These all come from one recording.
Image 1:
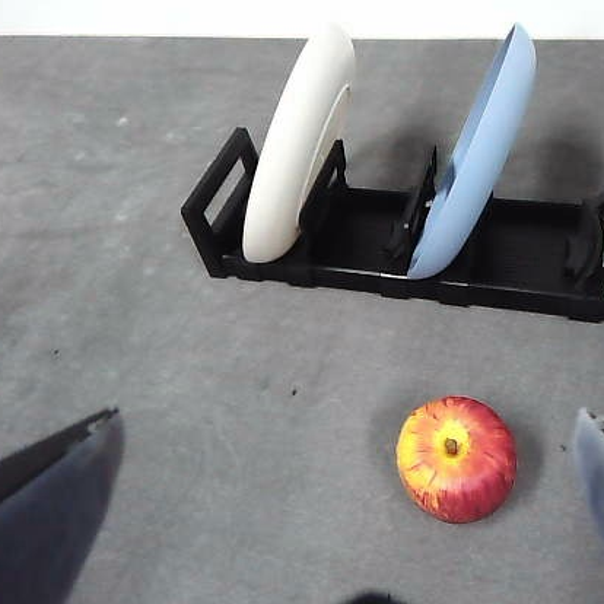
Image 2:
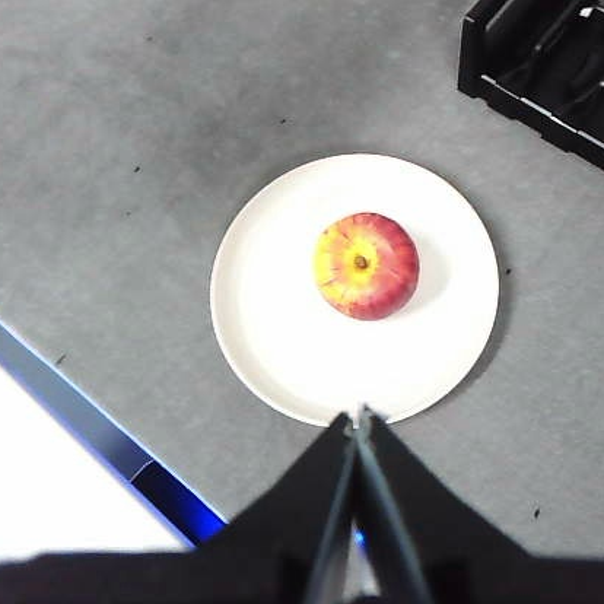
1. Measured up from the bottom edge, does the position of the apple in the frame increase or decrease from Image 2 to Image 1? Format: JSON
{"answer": "decrease"}
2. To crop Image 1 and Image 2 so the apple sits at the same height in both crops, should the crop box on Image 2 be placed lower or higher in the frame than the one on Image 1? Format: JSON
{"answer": "higher"}
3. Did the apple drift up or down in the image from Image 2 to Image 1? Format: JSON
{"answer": "down"}
